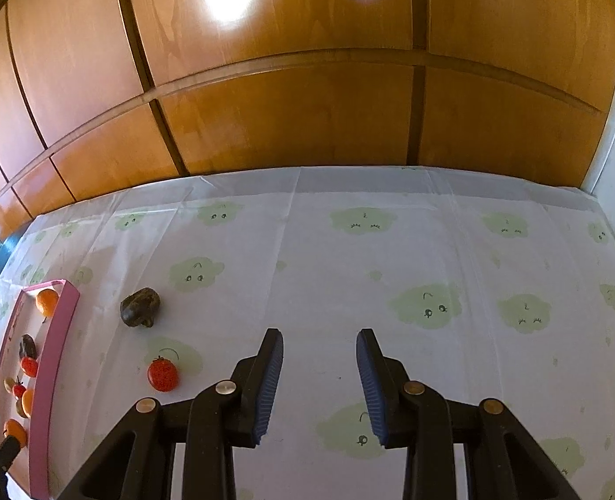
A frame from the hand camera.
Looking at the spot at (420, 313) and the spot at (375, 110), the one further back is the spot at (375, 110).
The camera sees the spot at (344, 457) at a depth of 146 mm.
Looking through the camera, the spot at (305, 157) is about 392 mm away.
